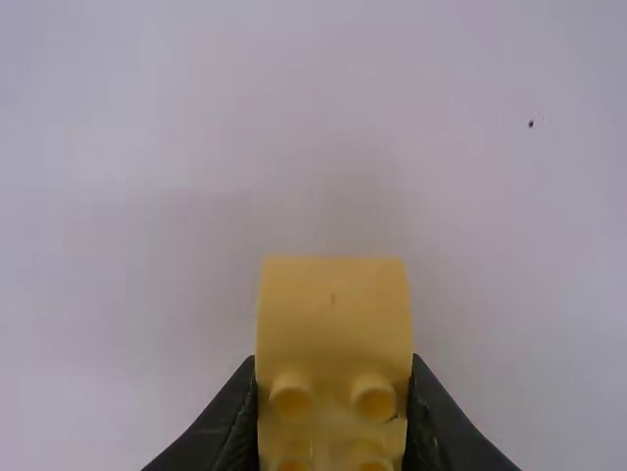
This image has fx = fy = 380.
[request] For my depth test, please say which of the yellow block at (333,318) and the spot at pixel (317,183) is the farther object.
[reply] The spot at pixel (317,183), it's more distant.
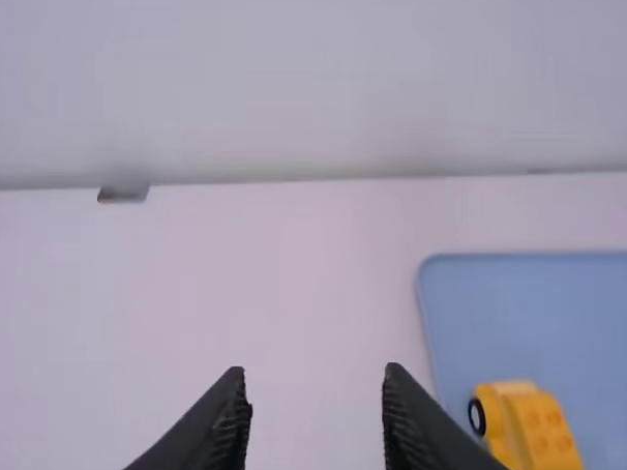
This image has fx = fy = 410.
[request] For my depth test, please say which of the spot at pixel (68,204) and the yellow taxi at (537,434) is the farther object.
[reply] The spot at pixel (68,204), it's more distant.
